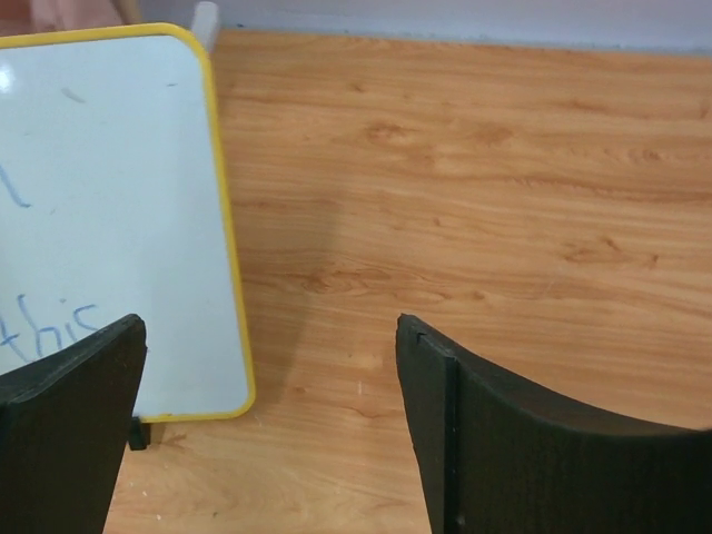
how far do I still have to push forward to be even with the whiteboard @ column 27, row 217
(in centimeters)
I'd say 13.5 centimeters.

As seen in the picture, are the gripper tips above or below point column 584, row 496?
In the picture, the gripper tips are above point column 584, row 496.

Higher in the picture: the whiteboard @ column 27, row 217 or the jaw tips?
The whiteboard @ column 27, row 217 is higher in the picture.

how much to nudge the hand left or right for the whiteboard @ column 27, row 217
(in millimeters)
Just about 160 millimeters left.

